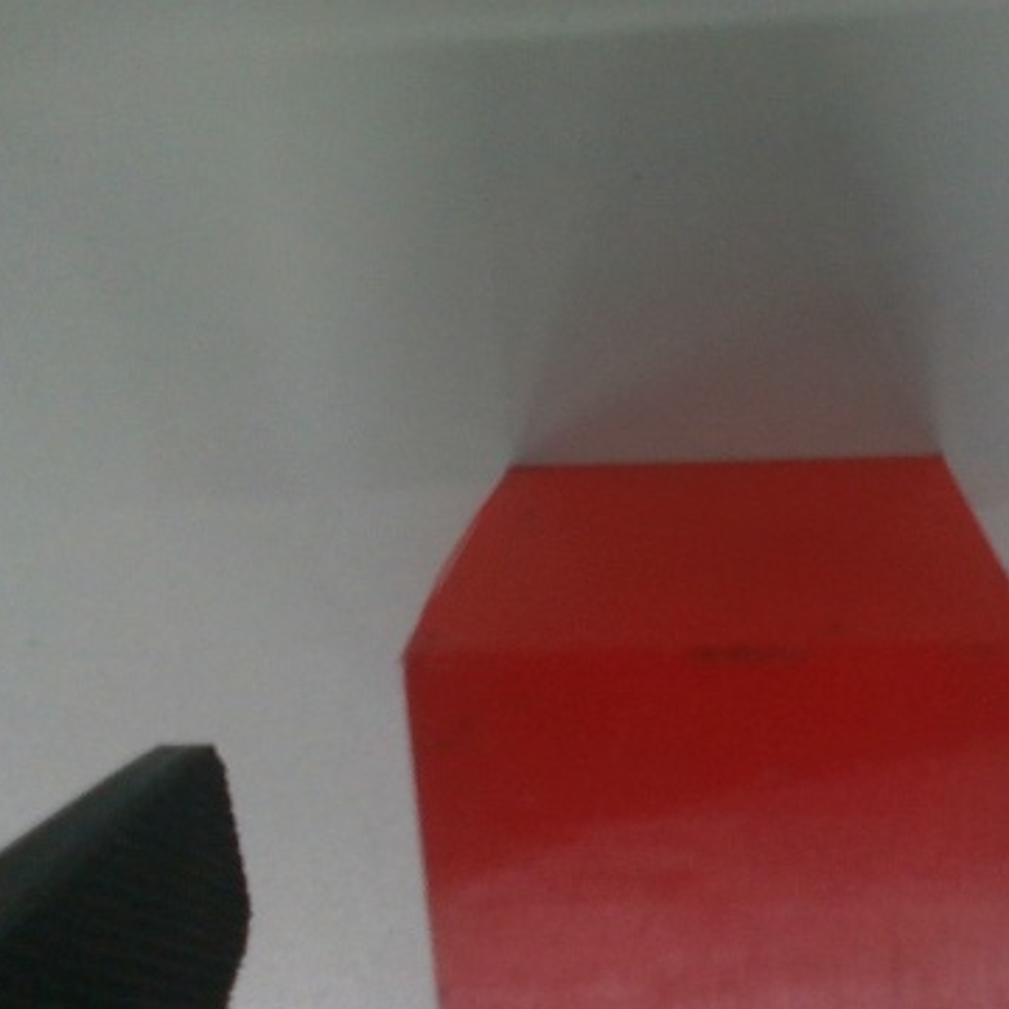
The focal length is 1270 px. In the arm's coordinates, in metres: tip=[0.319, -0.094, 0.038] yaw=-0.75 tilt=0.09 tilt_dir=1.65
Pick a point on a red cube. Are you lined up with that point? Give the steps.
Red cube: at (721, 699)
Where the gripper would land: (732, 815)
Offset right in the image ≈ 0.000 m
Offset up in the image ≈ 0.018 m
Image right, in the arm's axes = (cos(yaw), sin(yaw)) = (cos(-0.75), sin(-0.75)) = (0.732, -0.682)
Image up, in the arm's axes = (-sin(yaw), cos(yaw)) = (0.682, 0.732)
Move = offset right × image right + offset up × image up = 0.000 × (0.732, -0.682) + 0.018 × (0.682, 0.732) = (0.012, 0.013) m
Target = tip + move = (0.319, -0.094) + (0.012, 0.013) = (0.331, -0.081) m
Length of the move = √(0.012² + 0.013²) = 0.018 m
Lined up (within 0.02 m)? 0.018 < 0.02, so yes
